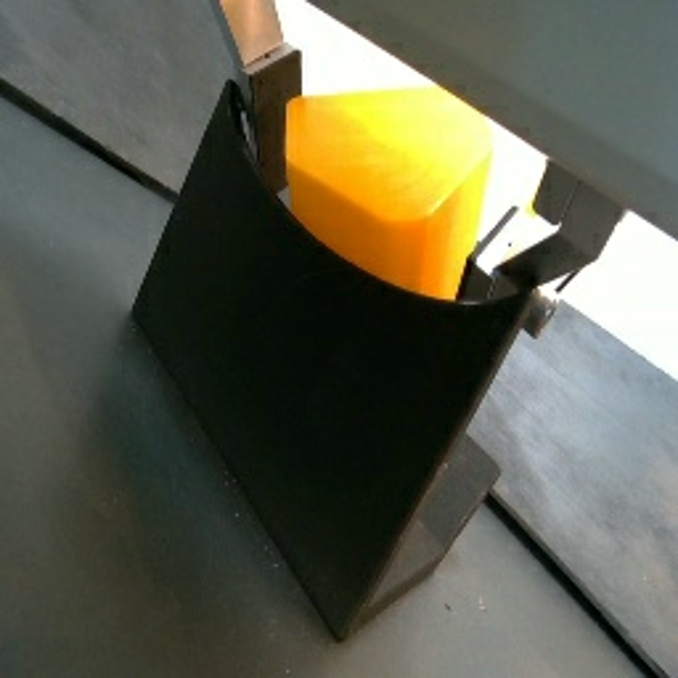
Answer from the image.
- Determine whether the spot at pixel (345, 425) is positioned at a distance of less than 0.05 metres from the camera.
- no
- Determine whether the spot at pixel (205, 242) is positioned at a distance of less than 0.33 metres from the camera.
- yes
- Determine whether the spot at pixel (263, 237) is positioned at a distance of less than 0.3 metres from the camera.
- yes
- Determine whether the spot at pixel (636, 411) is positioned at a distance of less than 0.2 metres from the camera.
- no
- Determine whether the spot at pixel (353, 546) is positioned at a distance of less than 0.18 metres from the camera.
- yes
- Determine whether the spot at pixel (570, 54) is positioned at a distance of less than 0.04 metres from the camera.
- no
